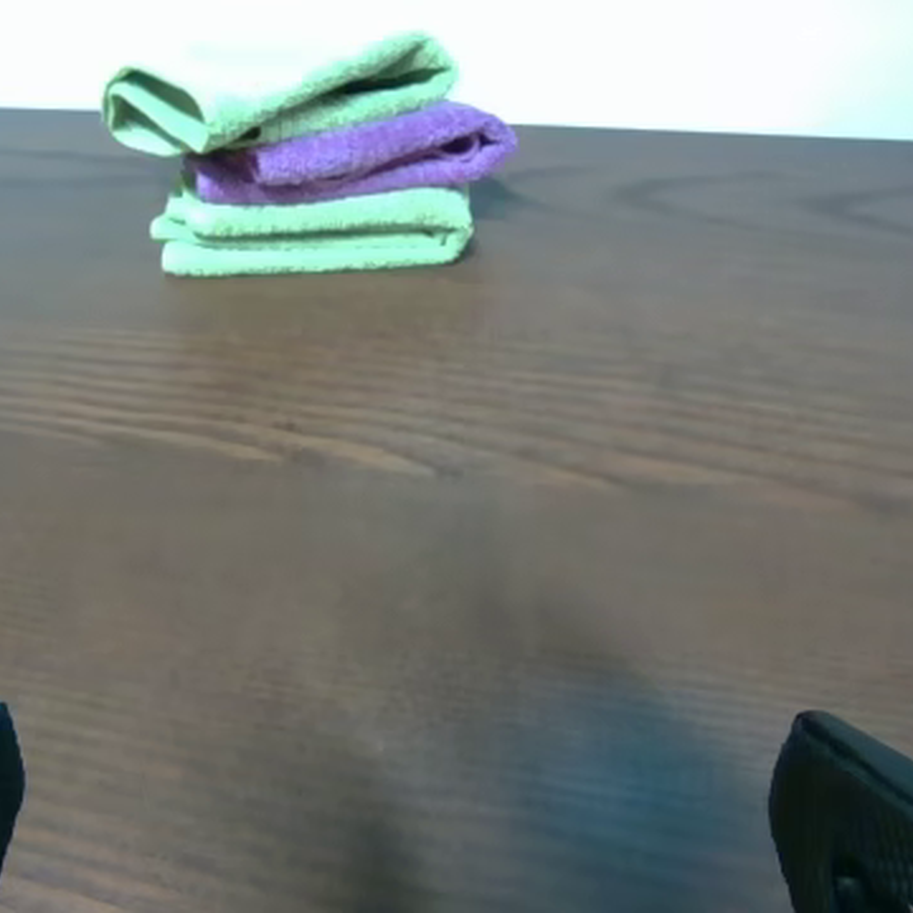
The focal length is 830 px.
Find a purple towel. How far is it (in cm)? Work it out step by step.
Location: (437, 148)
Endpoints: (199, 185), (510, 133)
Apparent size = √((510 - 199)² + (185 - 133)²) = 315 px
True size ≈ 15.9 cm
Distance = focal length × true size / apparent size = 830 × 15.9 / 315 = 41.9 cm
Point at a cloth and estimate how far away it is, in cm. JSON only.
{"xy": [206, 100], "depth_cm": 35.0}
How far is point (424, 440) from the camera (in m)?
0.339
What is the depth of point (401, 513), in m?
0.310
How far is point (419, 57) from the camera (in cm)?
42.4
